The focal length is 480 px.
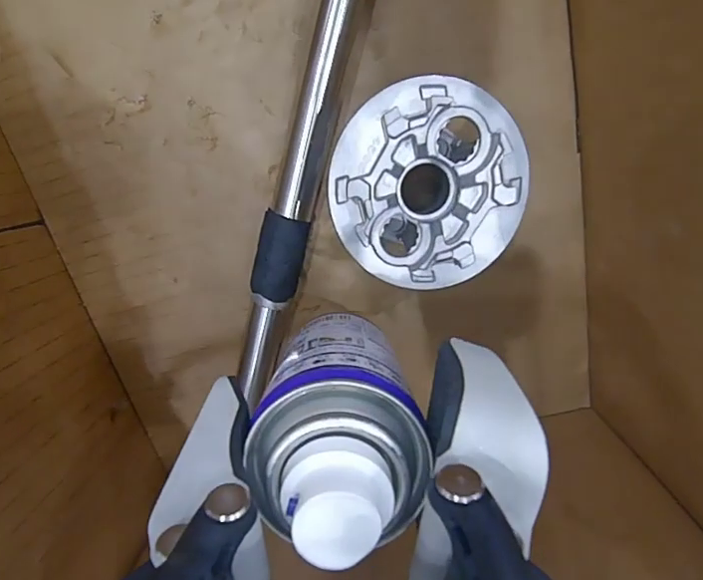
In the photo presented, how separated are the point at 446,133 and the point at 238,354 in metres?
0.136

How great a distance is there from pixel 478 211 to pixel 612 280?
0.065 metres

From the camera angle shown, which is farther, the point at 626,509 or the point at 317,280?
the point at 317,280

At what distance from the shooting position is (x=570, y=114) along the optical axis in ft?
0.613

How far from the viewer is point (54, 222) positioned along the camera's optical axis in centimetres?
20.8

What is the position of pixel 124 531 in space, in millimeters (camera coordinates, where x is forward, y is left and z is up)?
(201, 100, -107)

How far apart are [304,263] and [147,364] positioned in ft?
0.295

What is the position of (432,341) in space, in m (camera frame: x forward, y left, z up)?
(0.216, -0.036, -0.025)

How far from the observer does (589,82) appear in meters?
0.165

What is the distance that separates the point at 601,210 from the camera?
0.565ft

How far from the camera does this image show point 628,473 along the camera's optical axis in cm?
16.9

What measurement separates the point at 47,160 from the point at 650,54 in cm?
21.4

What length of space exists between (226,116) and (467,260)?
0.112 meters

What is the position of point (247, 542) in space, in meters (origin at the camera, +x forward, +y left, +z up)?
(0.080, 0.018, -0.045)

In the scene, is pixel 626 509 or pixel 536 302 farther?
pixel 536 302

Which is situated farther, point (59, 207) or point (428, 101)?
point (59, 207)

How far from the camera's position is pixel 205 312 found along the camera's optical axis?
0.218 meters

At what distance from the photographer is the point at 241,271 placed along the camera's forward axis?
21.2 cm

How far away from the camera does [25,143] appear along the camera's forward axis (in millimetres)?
200

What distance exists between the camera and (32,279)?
0.632 ft
